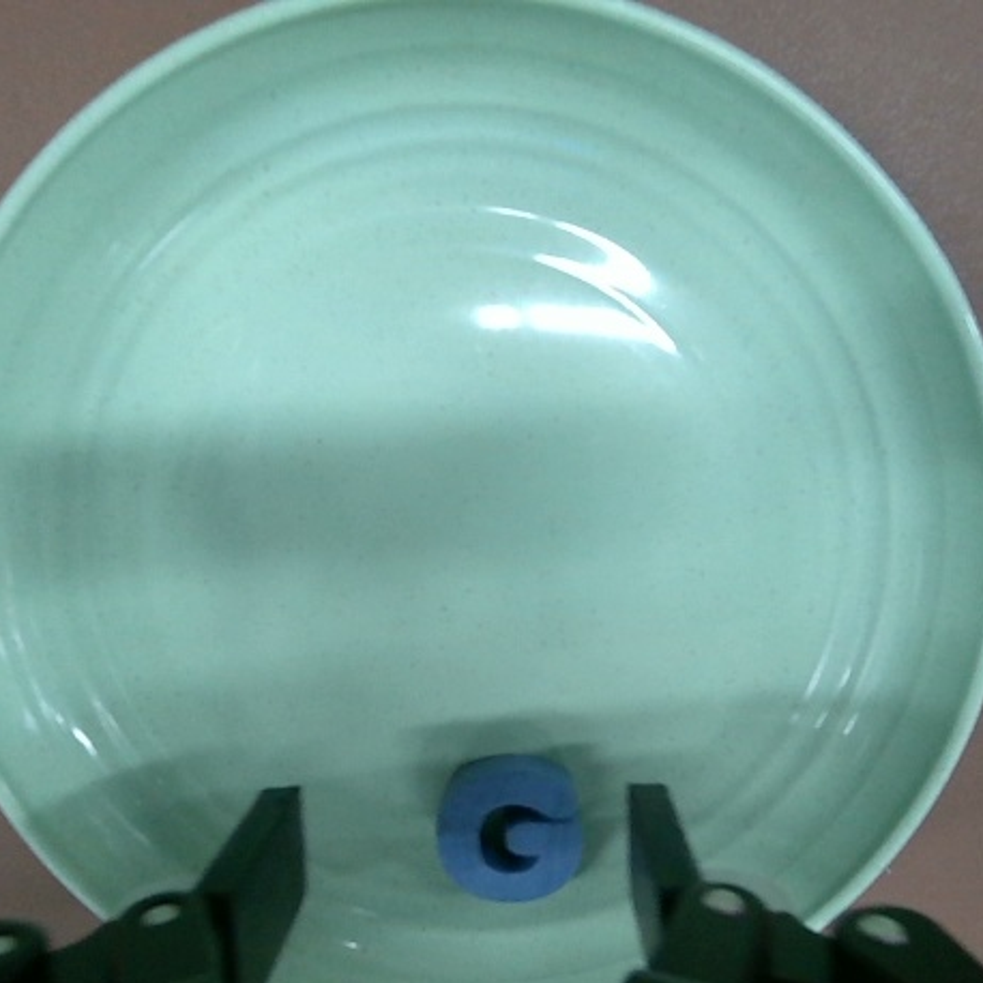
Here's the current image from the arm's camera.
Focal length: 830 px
The in-plane displacement between the gripper axis and the pale green plate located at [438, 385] amounts to 0.5 cm left and 8.5 cm up.
Along the gripper's pointing direction, the pale green plate lies ahead of the fingertips by 0.9 cm.
